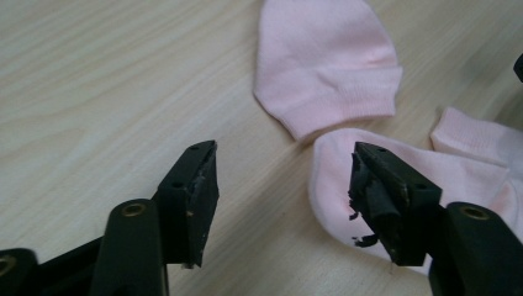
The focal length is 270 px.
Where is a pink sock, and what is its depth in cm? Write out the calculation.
Location: (329, 70)
Edge pixels: (257, 69), (401, 69)
Apparent size = 401 - 257 = 144 px
Real size ≈ 8.3 cm
Depth = focal length * real size / apparent size = 270 * 8.3 / 144 = 15.6 cm
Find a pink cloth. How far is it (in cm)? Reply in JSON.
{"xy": [477, 175], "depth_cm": 13.7}
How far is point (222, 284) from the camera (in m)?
0.12
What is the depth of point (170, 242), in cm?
7.3
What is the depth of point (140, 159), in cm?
14.0
